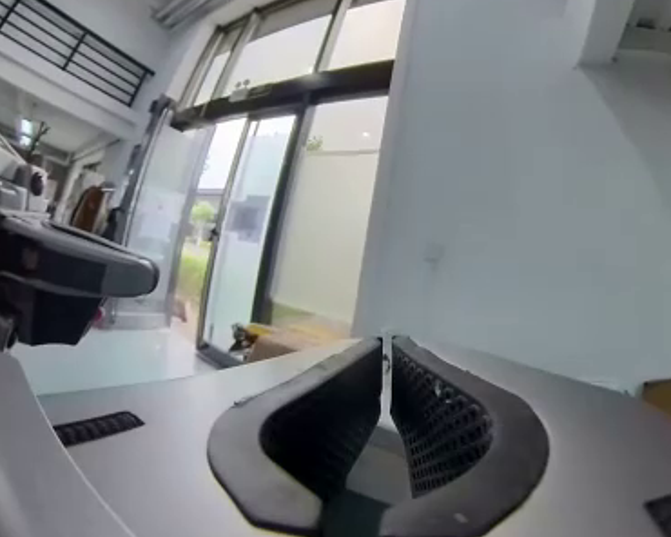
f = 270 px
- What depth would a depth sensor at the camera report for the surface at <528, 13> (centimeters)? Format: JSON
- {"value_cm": 96.0}
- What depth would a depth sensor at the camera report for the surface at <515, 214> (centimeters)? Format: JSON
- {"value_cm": 107.7}
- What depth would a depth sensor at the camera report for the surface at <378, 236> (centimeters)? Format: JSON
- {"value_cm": 141.8}
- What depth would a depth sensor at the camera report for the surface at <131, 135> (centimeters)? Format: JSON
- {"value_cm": 369.0}
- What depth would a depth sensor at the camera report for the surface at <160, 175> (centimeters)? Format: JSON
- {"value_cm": 267.4}
